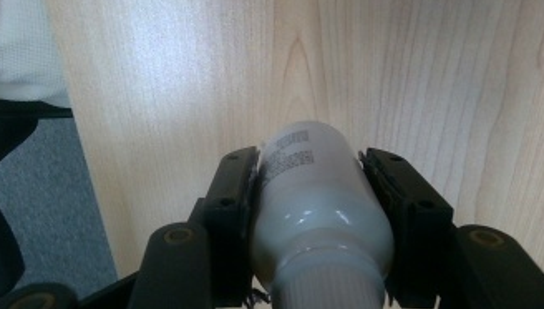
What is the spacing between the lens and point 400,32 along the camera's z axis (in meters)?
0.185

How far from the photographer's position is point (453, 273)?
6.9 centimetres

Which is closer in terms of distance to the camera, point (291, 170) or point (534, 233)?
point (291, 170)

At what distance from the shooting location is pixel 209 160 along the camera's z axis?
0.697 feet

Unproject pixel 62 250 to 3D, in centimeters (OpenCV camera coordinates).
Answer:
(-55.6, 25.3, 95.0)

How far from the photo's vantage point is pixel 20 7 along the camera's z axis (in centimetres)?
21.5

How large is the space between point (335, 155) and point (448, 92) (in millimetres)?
138

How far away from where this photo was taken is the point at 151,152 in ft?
0.690

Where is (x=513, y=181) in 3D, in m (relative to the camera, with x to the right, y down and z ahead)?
(0.148, 0.017, 0.219)

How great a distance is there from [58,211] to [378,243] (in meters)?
1.006

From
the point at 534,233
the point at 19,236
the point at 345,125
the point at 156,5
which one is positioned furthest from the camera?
the point at 19,236

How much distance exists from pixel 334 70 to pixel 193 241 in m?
0.145

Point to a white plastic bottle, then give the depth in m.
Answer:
(314,213), 0.073 m

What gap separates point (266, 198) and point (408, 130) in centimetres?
15.0

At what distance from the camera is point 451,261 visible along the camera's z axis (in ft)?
0.229

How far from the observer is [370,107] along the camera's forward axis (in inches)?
7.89

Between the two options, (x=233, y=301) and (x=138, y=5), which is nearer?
(x=233, y=301)

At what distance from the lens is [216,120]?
203 millimetres
